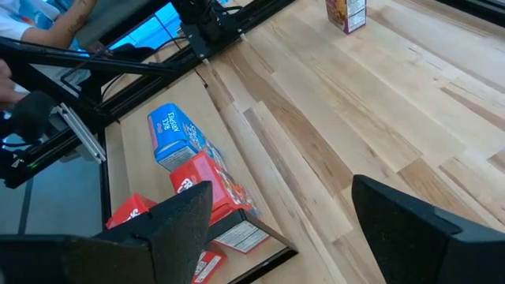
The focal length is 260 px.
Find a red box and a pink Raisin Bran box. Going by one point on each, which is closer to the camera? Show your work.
Red box: at (200, 170), depth ≈ 24.5 cm
Pink Raisin Bran box: at (342, 18), depth ≈ 48.5 cm
Comparison: 24.5 < 48.5
Answer: red box
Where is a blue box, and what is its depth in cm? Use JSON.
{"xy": [179, 140], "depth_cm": 27.2}
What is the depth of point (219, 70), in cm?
59.2
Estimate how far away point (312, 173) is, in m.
0.383
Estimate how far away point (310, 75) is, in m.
0.483
